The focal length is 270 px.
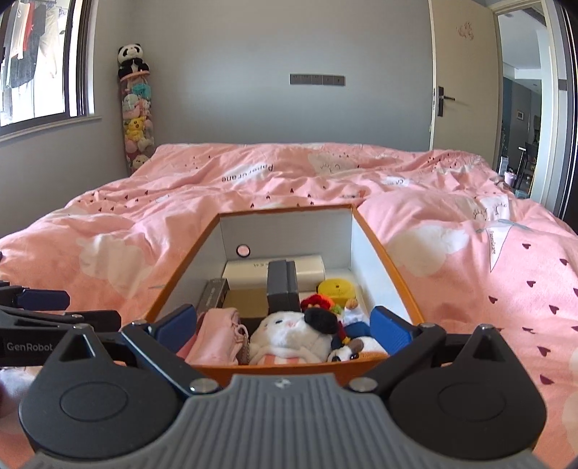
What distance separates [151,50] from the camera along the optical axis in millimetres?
1682

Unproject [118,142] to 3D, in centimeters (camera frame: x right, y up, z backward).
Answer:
(-135.7, 82.5, -181.9)

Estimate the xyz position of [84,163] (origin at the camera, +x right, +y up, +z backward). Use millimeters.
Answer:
(-1395, 554, -1464)

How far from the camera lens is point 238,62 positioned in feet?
5.830

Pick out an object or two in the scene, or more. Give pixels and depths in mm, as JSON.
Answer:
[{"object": "folded pink cloth pouch", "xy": [217, 336], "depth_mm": 216}, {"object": "dark grey rectangular case", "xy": [284, 289], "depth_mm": 288}, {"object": "plush panda", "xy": [132, 60], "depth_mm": 1575}, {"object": "yellow round plush", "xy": [336, 290], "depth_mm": 366}, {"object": "black ear", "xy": [321, 321], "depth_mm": 236}, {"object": "slim dark box", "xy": [213, 296], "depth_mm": 317}]

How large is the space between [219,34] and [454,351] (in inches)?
94.87

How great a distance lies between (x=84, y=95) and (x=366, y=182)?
81.22 inches

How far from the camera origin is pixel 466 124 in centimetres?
172.7

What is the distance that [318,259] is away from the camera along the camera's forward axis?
42.8 centimetres

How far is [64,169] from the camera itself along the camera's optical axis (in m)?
1.271

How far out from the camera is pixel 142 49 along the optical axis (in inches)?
65.56

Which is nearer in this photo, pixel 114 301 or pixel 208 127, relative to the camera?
pixel 114 301

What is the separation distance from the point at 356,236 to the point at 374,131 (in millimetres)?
1900

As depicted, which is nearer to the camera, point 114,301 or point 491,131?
point 114,301

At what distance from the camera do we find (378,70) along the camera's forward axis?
1.732 m

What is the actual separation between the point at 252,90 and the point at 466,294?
2.083 m

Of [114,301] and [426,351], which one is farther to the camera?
[114,301]

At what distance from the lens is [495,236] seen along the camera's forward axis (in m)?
0.330
